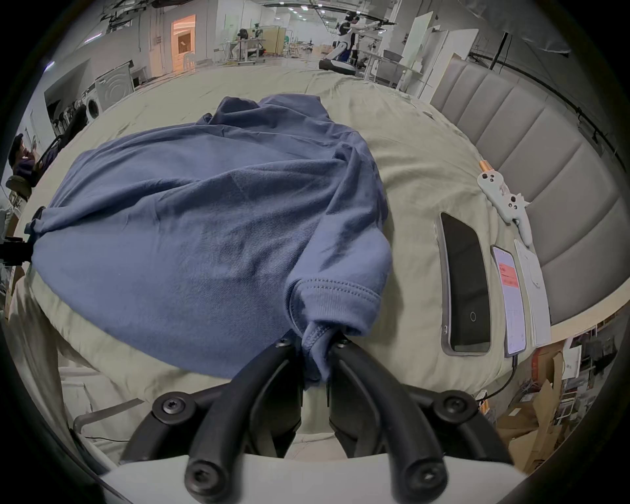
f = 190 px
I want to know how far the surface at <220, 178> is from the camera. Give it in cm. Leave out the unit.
18.0
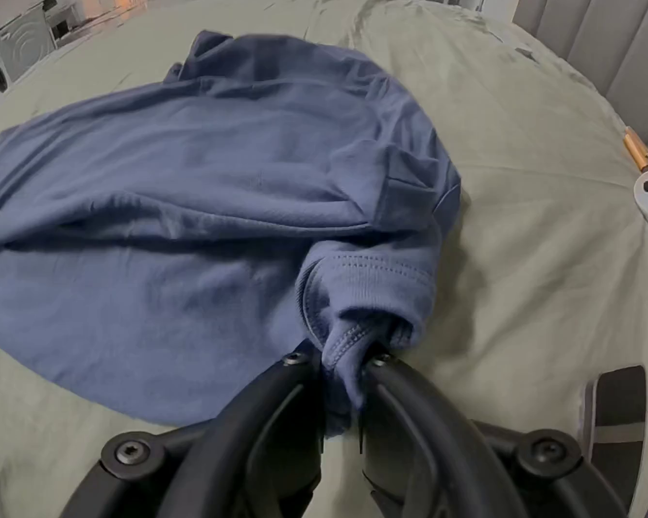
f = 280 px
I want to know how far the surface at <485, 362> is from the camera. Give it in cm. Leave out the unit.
12.3
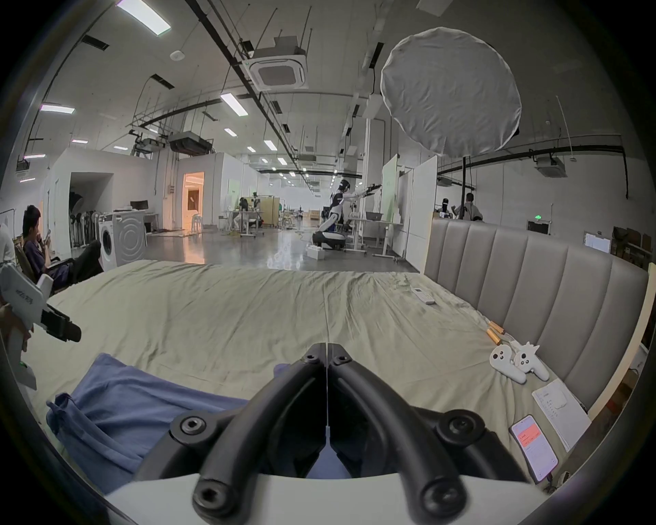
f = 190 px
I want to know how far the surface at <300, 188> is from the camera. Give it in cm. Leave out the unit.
702.8
